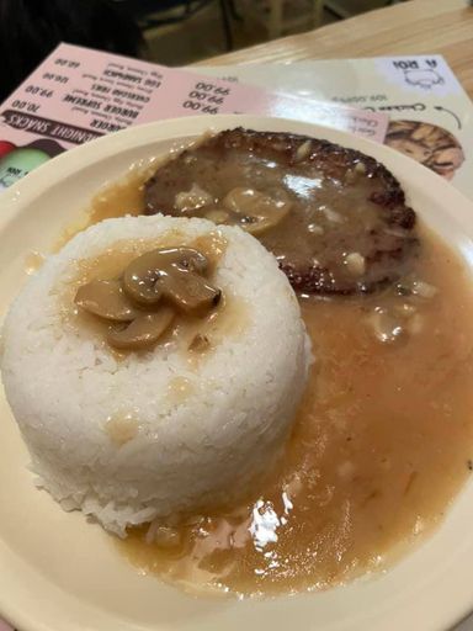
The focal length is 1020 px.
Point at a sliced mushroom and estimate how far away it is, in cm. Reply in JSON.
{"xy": [155, 268], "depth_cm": 34.5}
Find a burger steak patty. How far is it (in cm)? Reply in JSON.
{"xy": [296, 205], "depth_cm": 42.2}
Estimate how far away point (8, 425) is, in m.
0.360
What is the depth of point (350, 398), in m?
0.372
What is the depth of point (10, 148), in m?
0.458
